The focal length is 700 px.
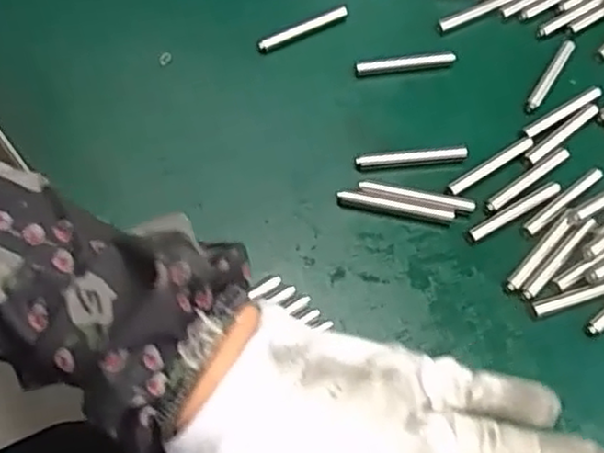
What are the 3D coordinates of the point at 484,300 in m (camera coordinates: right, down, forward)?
(0.087, 0.035, 0.331)

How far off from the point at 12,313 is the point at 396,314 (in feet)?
0.54

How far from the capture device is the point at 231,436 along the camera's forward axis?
0.24 metres

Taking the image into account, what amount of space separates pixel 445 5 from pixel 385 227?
0.17 meters

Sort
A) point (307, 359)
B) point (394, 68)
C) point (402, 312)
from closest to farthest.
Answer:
1. point (307, 359)
2. point (402, 312)
3. point (394, 68)

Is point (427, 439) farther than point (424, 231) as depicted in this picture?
No

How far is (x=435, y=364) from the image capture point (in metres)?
0.28

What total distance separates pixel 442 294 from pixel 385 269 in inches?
1.16

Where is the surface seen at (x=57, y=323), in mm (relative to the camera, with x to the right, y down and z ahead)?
(-84, 34, 244)

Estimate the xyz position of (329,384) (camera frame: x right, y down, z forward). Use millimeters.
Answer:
(10, 57, 254)

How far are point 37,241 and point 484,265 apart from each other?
0.20 m

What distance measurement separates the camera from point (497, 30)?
1.387 ft

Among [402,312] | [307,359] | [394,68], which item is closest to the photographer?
[307,359]

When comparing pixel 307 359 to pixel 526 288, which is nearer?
pixel 307 359

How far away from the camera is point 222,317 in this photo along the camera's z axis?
250 mm

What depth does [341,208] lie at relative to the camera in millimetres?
353

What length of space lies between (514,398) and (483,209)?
0.10m

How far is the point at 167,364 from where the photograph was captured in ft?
0.78

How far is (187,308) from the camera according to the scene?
23.6 cm

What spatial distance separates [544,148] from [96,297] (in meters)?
0.25

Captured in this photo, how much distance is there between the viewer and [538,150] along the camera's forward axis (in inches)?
14.61

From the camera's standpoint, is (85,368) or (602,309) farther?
(602,309)

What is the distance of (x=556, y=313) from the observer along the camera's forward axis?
327mm
